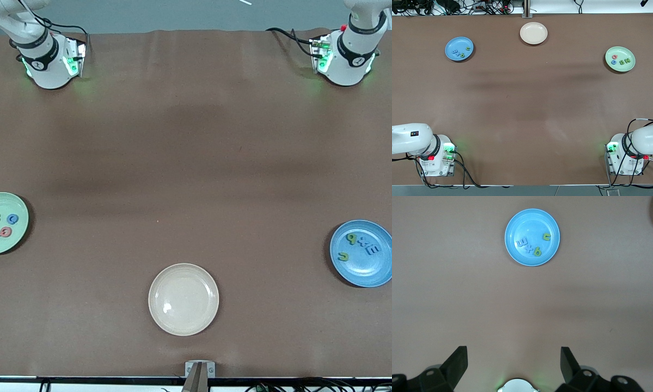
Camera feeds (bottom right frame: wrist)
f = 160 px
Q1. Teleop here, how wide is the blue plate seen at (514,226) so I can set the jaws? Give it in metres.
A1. It measures about 0.202 m.

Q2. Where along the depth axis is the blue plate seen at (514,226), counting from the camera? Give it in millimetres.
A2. It's about 578 mm away.

